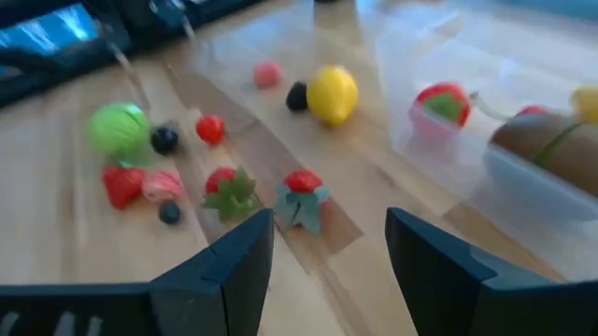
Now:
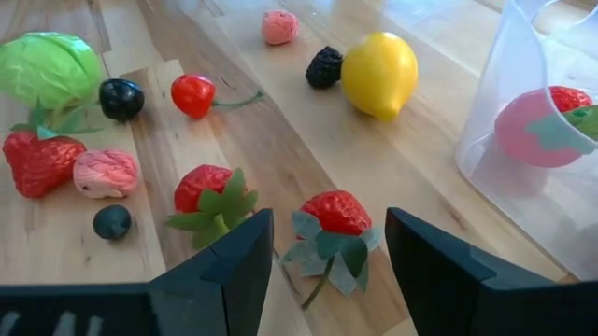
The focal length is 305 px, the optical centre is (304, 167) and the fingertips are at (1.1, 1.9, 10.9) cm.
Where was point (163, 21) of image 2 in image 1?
[186, 83]
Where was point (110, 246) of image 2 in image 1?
[170, 227]
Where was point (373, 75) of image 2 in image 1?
[324, 95]
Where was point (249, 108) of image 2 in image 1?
[248, 132]
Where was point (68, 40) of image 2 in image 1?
[128, 106]
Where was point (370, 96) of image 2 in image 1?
[325, 110]
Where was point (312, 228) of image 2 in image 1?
[285, 192]
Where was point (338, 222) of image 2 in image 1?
[299, 186]
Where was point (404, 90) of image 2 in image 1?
[347, 102]
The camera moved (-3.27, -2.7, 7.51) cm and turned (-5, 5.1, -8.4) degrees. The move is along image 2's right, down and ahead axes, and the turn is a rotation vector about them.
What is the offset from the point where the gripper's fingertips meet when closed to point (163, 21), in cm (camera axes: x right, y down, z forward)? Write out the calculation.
Match in image 1: (186, 83)
Lens distortion: small
With the camera's turn undone = (186, 83) rotated by (5, -5.1, 8.4) degrees = (166, 30)
Disparity in y = 30 - 21 = 9 px, too small to triangulate
Depth by eye ≈ 27.0 cm
Right of the camera ≈ -12.6 cm
Down from the camera ≈ -13.1 cm
Offset = (right, down, depth) - fingertips = (-12.6, -13.1, 27.0) - (1.1, 1.9, 10.9) = (-13.7, -15.0, 16.1) cm
Between the fingers? no
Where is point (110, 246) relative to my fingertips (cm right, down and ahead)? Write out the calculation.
Match in image 1: (170, 227)
Lens distortion: small
With the camera's turn undone = (170, 227) rotated by (5, -5.1, 8.4) degrees = (132, 179)
Disparity in y = 179 - 246 = -67 px
Pixels from centre = 179 - 167 = 12 px
Depth = (focal length × move down - pixels from centre × move ahead) / disparity = (305 × (-2.7) - 12 × 7.51) / (-67) = (-823.5 - 90.12) / (-67) = -913.62 / (-67) = 13.6 cm
Right of the camera ≈ -8.8 cm
Down from the camera ≈ 3.6 cm
Offset = (right, down, depth) - fingertips = (-8.8, 3.6, 13.6) - (1.1, 1.9, 10.9) = (-9.9, 1.7, 2.7) cm
Between the fingers? no
